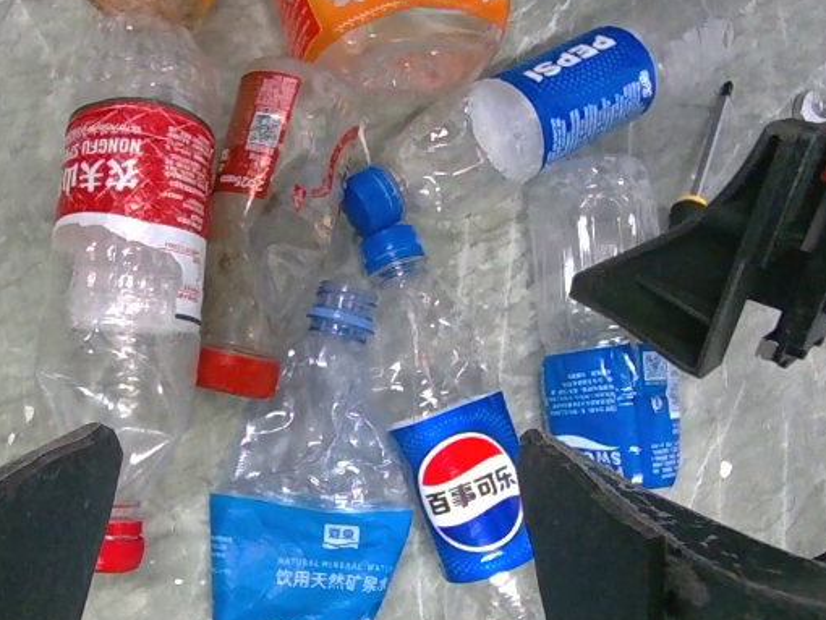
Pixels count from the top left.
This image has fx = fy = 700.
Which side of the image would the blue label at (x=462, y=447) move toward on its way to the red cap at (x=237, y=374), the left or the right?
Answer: Left.
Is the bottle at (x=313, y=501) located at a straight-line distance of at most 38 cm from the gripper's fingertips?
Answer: Yep.
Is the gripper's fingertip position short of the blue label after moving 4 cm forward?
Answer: Yep.
